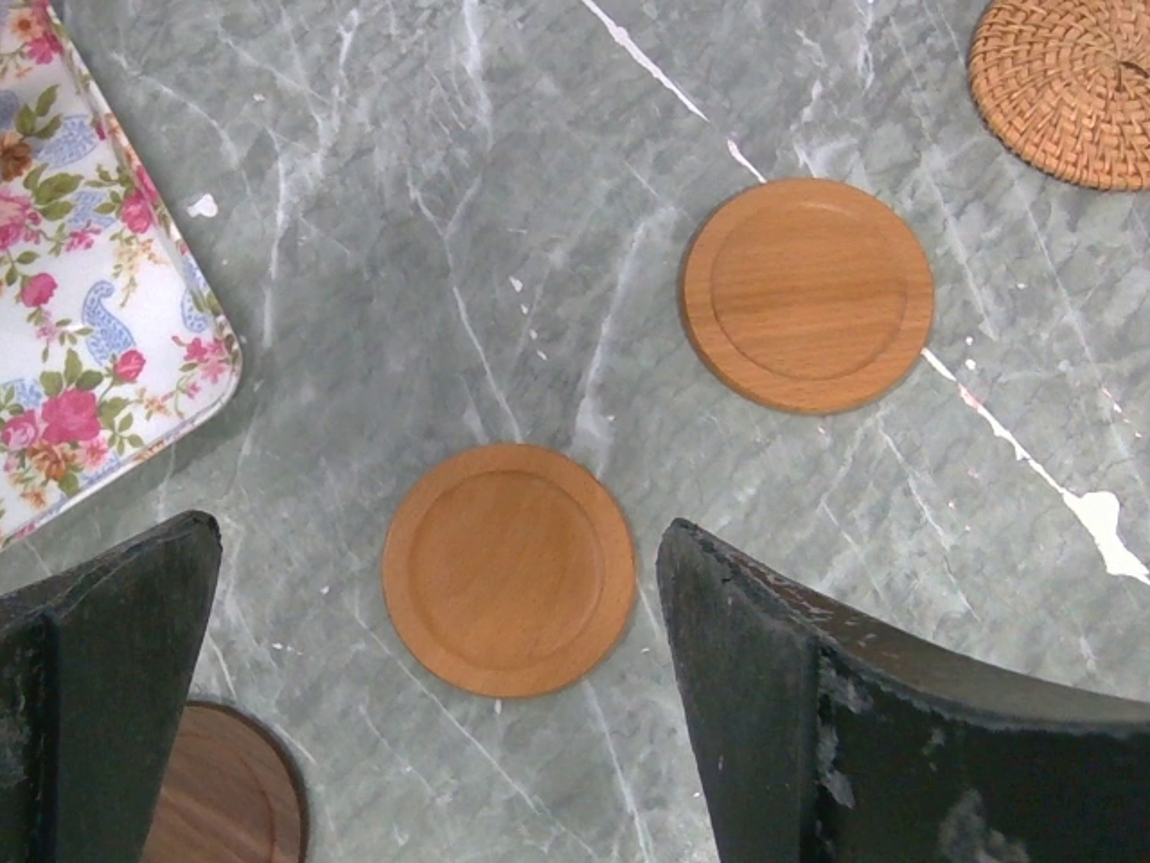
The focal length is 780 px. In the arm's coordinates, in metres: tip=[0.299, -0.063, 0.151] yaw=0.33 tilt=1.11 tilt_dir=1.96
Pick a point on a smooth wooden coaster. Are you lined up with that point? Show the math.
Smooth wooden coaster: at (507, 552)
Where the gripper would land if lowered straight down: (492, 567)
Error right in the image ≈ 0.006 m
Error up in the image ≈ 0.004 m
Image right, in the arm's axes = (cos(yaw), sin(yaw)) = (cos(0.33), sin(0.33)) = (0.946, 0.324)
Image up, in the arm's axes = (-sin(yaw), cos(yaw)) = (-0.324, 0.946)
Move = error right · image right + error up · image up = 0.006 · (0.946, 0.324) + 0.004 · (-0.324, 0.946) = (0.004, 0.006) m
New position = tip + move = (0.299, -0.063) + (0.004, 0.006) = (0.303, -0.057) m
Length of the move = √(0.004² + 0.006²) = 0.007 m
Lined up (within 0.02 m)? 0.007 < 0.02, so yes
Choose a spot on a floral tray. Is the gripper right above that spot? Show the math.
Floral tray: at (51, 342)
Where the gripper would land if lowered straight down: (492, 567)
Error right in the image ≈ -0.181 m
Error up in the image ≈ 0.088 m
Image right, in the arm's axes = (cos(yaw), sin(yaw)) = (cos(0.33), sin(0.33)) = (0.946, 0.324)
Image up, in the arm's axes = (-sin(yaw), cos(yaw)) = (-0.324, 0.946)
Move = error right · image right + error up · image up = -0.181 · (0.946, 0.324) + 0.088 · (-0.324, 0.946) = (-0.200, 0.025) m
New position = tip + move = (0.299, -0.063) + (-0.200, 0.025) = (0.099, -0.038) m
Length of the move = √((-0.200)² + 0.025²) = 0.202 m
Lined up (within 0.02 m)? 0.202 ≥ 0.02, so no
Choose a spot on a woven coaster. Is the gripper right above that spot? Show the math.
Woven coaster: at (1098, 72)
Where the gripper would land if lowered straight down: (492, 567)
Error right in the image ≈ 0.228 m
Error up in the image ≈ 0.185 m
Image right, in the arm's axes = (cos(yaw), sin(yaw)) = (cos(0.33), sin(0.33)) = (0.946, 0.324)
Image up, in the arm's axes = (-sin(yaw), cos(yaw)) = (-0.324, 0.946)
Move = error right · image right + error up · image up = 0.228 · (0.946, 0.324) + 0.185 · (-0.324, 0.946) = (0.156, 0.249) m
New position = tip + move = (0.299, -0.063) + (0.156, 0.249) = (0.455, 0.186) m
Length of the move = √(0.156² + 0.249²) = 0.294 m
Lined up (within 0.02 m)? 0.294 ≥ 0.02, so no
